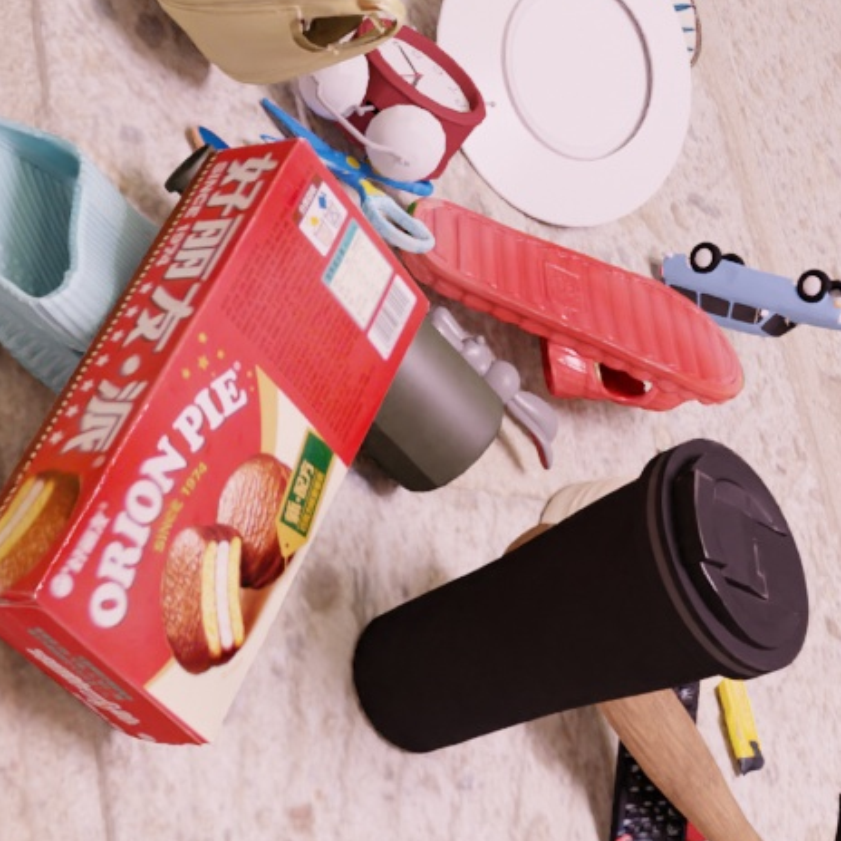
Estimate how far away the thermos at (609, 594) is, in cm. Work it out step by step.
Edge pixels: (374, 729), (787, 522)
Real size across the line of sight ≈ 21.4 cm
Size in the image = √((787 - 374)² + (729 - 522)²) = 462 px
Focal length ≈ 1660 px
Depth = focal length × real size / size in the image = 1660 × 21.4 / 462 = 76.9 cm
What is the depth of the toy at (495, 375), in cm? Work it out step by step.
Edge pixels: (434, 306), (552, 460)
Real size across the line of sight ≈ 11.3 cm
Size in the image = √((552 - 434)² + (460 - 306)²) = 194 px
Depth = focal length × real size / size in the image = 1660 × 11.3 / 194 = 96.7 cm
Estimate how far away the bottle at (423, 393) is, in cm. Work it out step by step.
Edge pixels: (180, 167), (470, 468)
Real size across the line of sight ≈ 21.2 cm
Size in the image = √((470 - 180)² + (468 - 167)²) = 418 px
Depth = focal length × real size / size in the image = 1660 × 21.2 / 418 = 84.2 cm
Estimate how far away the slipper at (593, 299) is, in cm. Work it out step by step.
Edge pixels: (402, 258), (742, 386)
Real size across the line of sight ≈ 22.1 cm
Size in the image = √((742 - 402)² + (386 - 258)²) = 363 px
Depth = focal length × real size / size in the image = 1660 × 22.1 / 363 = 101.1 cm
